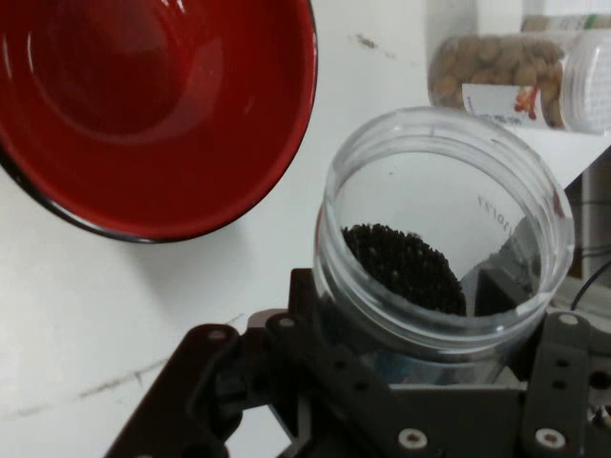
From where the picture was taken, pixel (x=246, y=389) is about 14 cm away.
From where the picture was taken, pixel (x=44, y=88) is about 26 cm away.
From where the picture was taken, pixel (x=72, y=237) is about 29 cm away.
From where the picture was taken, pixel (x=506, y=28) is about 48 cm away.
From where the picture was taken, pixel (x=22, y=280) is about 28 cm away.
From where the picture was taken, pixel (x=486, y=417) is about 11 cm away.
From where the picture was taken, pixel (x=104, y=281) is about 31 cm away.
